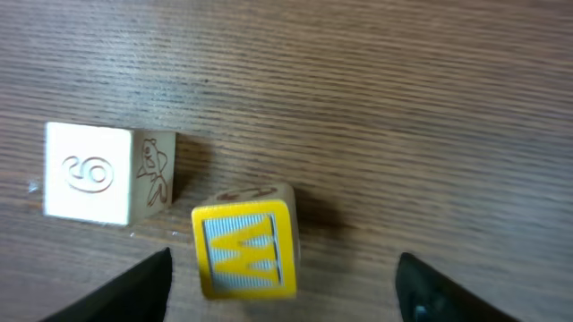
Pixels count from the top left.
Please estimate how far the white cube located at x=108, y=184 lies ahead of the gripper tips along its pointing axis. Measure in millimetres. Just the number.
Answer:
6
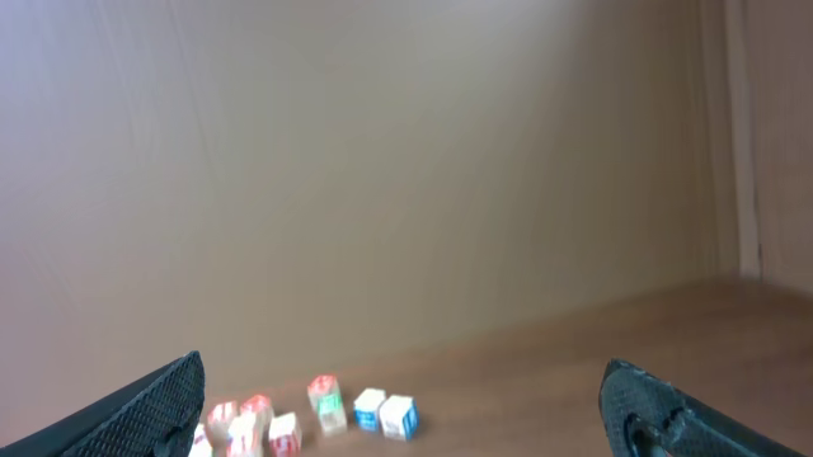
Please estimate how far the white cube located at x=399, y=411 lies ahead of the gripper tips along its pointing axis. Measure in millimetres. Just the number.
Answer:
260
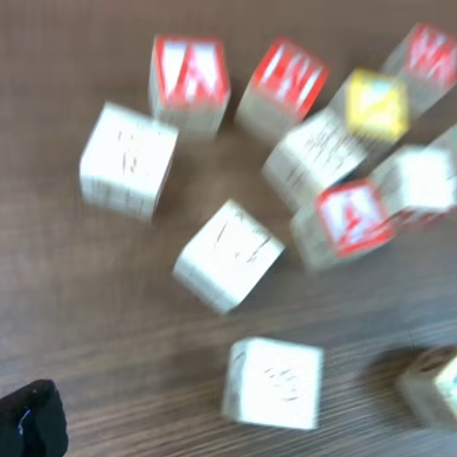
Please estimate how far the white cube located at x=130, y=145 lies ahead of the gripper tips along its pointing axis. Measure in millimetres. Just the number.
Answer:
105
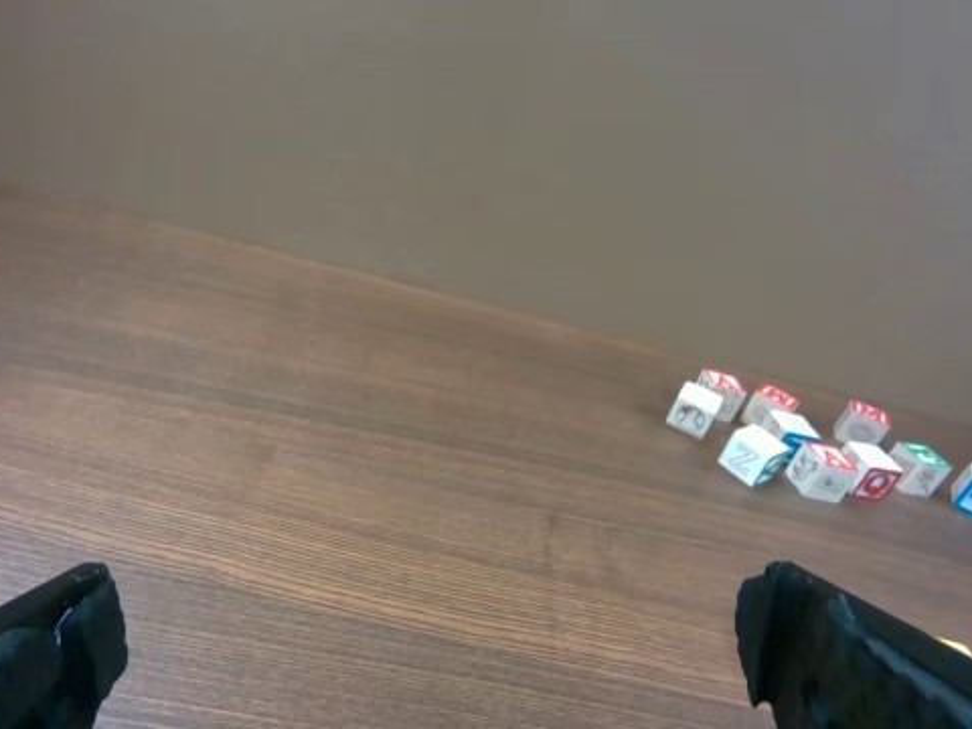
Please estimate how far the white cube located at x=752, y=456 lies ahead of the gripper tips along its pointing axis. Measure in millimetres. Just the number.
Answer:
319
